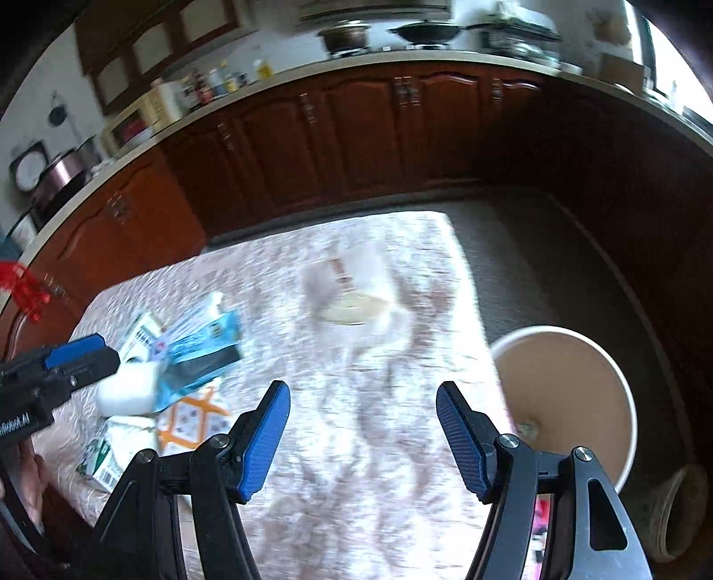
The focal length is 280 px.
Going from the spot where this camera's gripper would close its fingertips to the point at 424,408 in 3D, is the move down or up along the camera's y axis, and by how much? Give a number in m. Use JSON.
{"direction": "down", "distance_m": 0.035}

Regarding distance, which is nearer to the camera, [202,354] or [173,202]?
[202,354]

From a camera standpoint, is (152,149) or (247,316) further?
(152,149)

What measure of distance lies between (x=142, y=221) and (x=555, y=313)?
1718 millimetres

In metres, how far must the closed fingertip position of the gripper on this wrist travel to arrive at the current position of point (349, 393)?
0.10

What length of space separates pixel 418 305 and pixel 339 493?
7.22 inches

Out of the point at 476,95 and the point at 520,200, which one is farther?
the point at 520,200

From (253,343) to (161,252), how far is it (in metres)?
1.14

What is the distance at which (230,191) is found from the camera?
47.36 inches

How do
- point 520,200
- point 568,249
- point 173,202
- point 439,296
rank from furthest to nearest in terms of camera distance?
1. point 520,200
2. point 173,202
3. point 568,249
4. point 439,296

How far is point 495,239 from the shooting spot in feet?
3.61

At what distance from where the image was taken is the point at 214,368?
0.740ft

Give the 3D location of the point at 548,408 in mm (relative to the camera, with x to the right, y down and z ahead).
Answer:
(336, 166, 379)

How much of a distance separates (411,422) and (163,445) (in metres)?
0.21

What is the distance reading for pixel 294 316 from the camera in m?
0.29

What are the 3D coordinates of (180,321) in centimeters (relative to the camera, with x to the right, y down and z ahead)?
(-22.7, 1.0, 29.7)

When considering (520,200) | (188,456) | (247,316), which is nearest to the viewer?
(188,456)

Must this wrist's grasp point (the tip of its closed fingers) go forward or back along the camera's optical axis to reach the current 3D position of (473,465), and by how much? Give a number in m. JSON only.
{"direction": "back", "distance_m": 0.060}

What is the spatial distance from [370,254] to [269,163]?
1.11 metres

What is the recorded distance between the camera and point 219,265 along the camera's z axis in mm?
387

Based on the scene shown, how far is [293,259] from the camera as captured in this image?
35.3cm

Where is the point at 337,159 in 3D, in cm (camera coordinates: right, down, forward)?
(-9.8, -72.0, 113.8)

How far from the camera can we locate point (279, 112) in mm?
924

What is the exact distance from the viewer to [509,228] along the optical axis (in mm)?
1128

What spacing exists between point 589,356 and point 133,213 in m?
1.47

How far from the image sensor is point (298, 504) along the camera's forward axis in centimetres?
16.0

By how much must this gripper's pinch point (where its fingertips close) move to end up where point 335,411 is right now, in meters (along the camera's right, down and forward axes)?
(-0.020, 0.043, 0.085)
